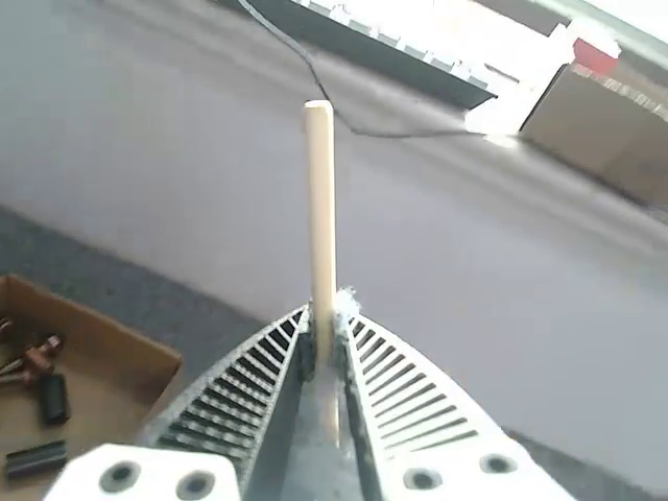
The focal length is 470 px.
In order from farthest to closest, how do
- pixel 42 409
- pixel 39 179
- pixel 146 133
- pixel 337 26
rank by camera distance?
pixel 39 179 → pixel 146 133 → pixel 42 409 → pixel 337 26

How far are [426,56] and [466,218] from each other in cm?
13.7

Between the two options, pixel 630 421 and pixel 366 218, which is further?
pixel 630 421

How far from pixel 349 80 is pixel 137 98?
0.19 metres

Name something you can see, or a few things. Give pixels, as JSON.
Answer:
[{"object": "single wooden chopstick", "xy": [318, 209]}]

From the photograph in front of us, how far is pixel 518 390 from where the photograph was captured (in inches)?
18.96

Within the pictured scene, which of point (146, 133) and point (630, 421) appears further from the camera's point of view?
point (630, 421)

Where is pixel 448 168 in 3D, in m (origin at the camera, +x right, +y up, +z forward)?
(0.091, 0.064, 0.374)

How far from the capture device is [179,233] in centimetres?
46.3

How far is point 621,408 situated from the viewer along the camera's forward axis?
0.47 metres

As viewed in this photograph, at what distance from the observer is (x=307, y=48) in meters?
0.31

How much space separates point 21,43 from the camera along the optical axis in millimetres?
387

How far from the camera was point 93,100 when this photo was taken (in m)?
0.40

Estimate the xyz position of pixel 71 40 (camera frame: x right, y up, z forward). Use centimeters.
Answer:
(-21.0, 16.7, 37.7)

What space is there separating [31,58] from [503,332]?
47.9 cm

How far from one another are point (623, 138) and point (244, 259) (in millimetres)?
328

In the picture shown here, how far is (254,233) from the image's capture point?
0.45m

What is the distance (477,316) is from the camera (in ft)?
1.46
